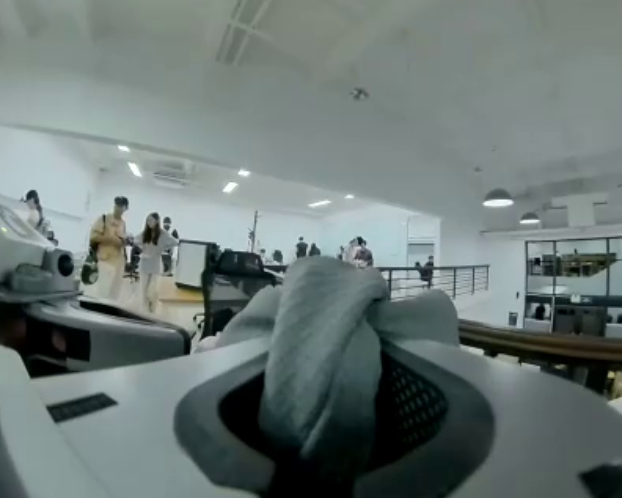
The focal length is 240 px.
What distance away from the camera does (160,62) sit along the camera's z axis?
6.545ft

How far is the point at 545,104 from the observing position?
190.3 cm

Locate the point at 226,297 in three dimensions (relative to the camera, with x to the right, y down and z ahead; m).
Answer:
(-0.569, 0.334, 1.586)

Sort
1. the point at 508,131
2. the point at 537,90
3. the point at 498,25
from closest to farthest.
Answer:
the point at 498,25, the point at 537,90, the point at 508,131

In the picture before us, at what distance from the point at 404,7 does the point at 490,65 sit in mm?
1288

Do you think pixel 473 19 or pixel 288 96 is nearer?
pixel 473 19

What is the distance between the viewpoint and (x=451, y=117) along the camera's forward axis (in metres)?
2.833

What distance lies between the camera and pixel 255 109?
2590mm

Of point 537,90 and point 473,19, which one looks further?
point 537,90

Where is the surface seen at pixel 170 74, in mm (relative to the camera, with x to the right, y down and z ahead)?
(-1669, -1888, 2079)

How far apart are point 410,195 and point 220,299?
365.6 centimetres

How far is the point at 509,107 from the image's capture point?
88.00 inches

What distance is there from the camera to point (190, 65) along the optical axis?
2146mm

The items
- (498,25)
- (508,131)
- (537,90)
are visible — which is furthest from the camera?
(508,131)

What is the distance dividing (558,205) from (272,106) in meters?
6.178

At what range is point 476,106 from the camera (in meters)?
2.452

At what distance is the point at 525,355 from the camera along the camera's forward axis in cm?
47.5

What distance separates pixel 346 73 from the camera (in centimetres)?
250.0

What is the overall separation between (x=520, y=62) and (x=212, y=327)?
397.3cm

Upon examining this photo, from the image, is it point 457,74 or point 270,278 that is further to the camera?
point 457,74

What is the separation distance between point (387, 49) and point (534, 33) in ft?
5.462

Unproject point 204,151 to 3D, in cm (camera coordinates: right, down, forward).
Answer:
(-121.2, -105.2, 242.4)

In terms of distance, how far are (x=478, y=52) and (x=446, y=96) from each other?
0.822m
